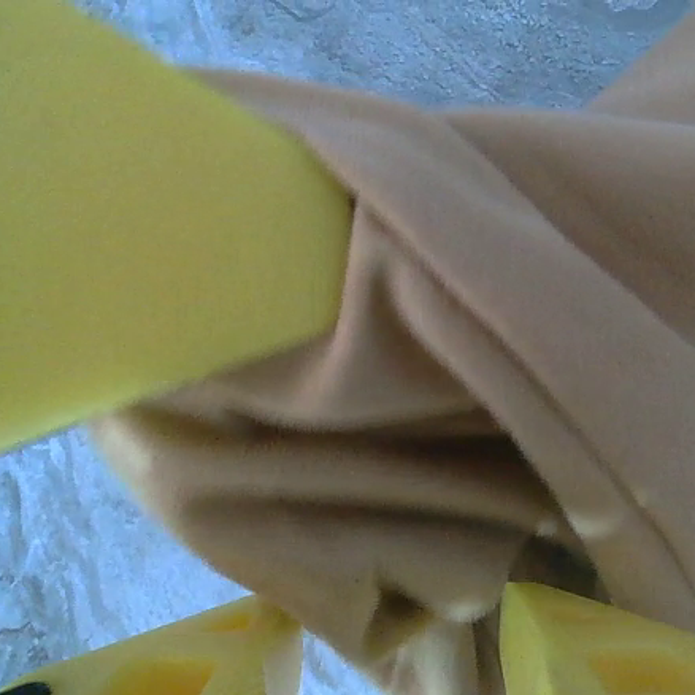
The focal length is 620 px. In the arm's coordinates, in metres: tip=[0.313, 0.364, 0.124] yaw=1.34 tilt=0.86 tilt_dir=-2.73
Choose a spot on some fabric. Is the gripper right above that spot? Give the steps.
Fabric: at (605, 373)
Where the gripper would land: (401, 616)
Error right in the image ≈ 0.037 m
Error up in the image ≈ 0.029 m
Image right, in the arm's axes = (cos(yaw), sin(yaw)) = (cos(1.34), sin(1.34)) = (0.229, 0.973)
Image up, in the arm's axes = (-sin(yaw), cos(yaw)) = (-0.973, 0.229)
Move = error right · image right + error up · image up = 0.037 · (0.229, 0.973) + 0.029 · (-0.973, 0.229) = (-0.020, 0.043) m
Target = tip + move = (0.313, 0.364) + (-0.020, 0.043) = (0.293, 0.407) m
Distance to move = √((-0.020)² + 0.043²) = 0.047 m
Lined up (within 0.02 m)? 0.047 ≥ 0.02, so no
